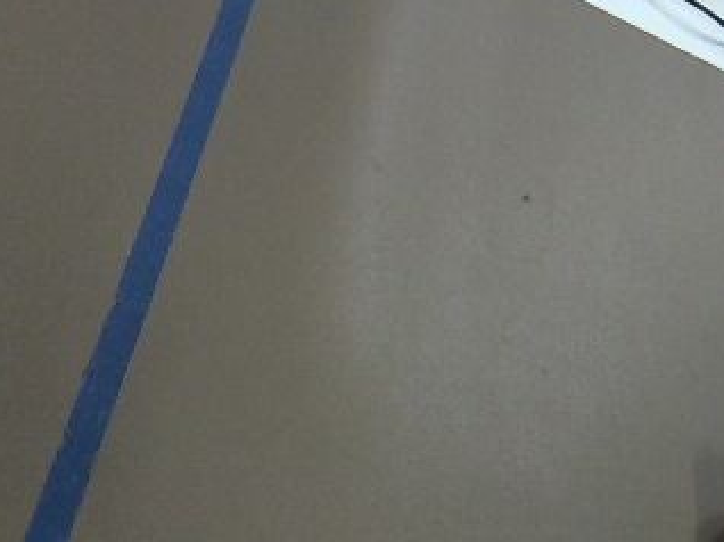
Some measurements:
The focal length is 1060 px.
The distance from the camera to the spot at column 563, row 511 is 0.338m.
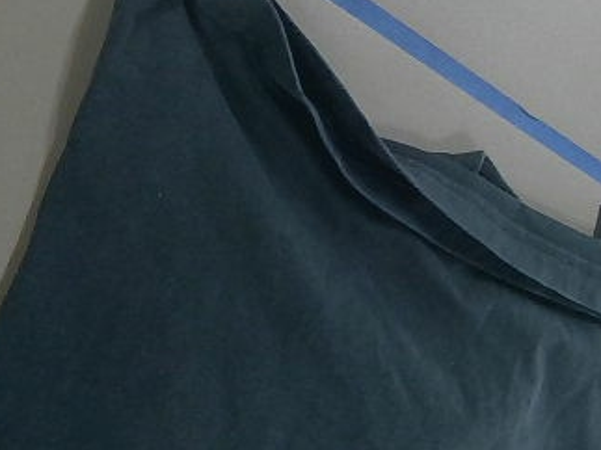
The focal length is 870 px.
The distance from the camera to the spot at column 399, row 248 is 0.380m.
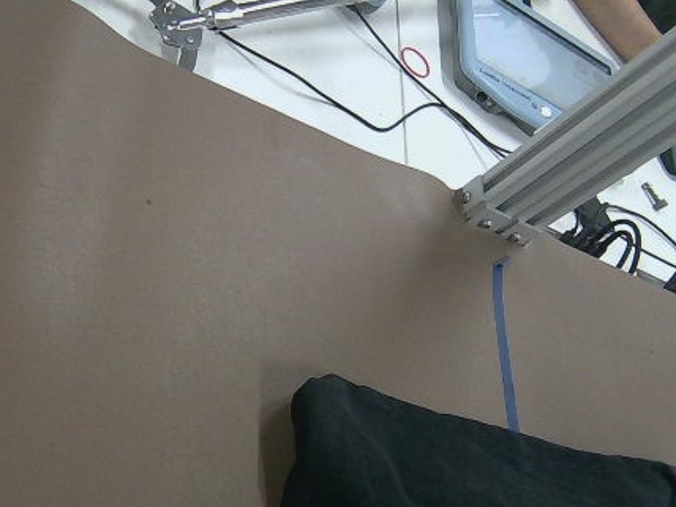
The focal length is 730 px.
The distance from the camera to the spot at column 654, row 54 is 0.470m.
